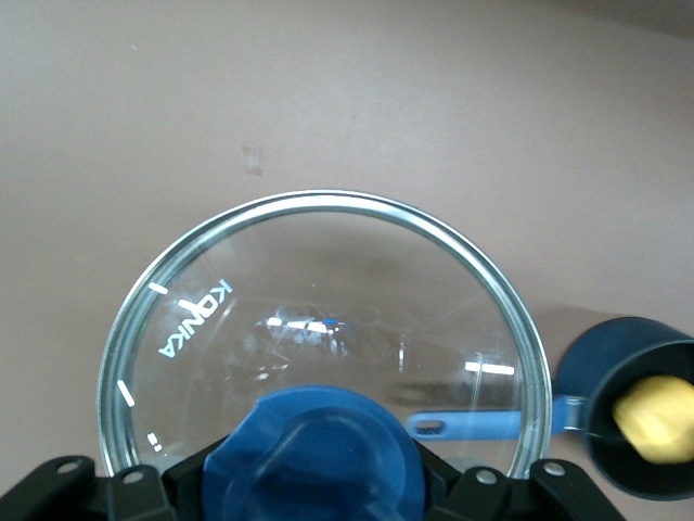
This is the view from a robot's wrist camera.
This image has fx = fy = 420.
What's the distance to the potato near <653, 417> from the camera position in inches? ~16.5 inches.
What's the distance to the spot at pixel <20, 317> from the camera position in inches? ~18.8 inches.
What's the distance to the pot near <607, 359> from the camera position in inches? ~15.9 inches.
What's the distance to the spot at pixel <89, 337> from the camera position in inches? ~18.9 inches.
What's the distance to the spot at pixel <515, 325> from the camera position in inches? ~6.3 inches.
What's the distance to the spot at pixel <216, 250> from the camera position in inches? ~8.3 inches.
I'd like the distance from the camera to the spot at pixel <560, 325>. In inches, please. ~18.3 inches.
